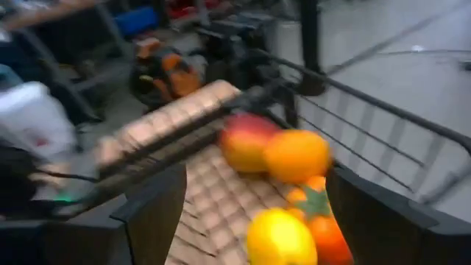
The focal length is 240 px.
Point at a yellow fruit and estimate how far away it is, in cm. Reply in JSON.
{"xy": [280, 235], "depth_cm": 16.4}
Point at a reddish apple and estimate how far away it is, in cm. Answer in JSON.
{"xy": [246, 140], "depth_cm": 29.1}
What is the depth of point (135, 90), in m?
1.894
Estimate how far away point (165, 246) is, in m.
0.083
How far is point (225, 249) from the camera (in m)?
0.262
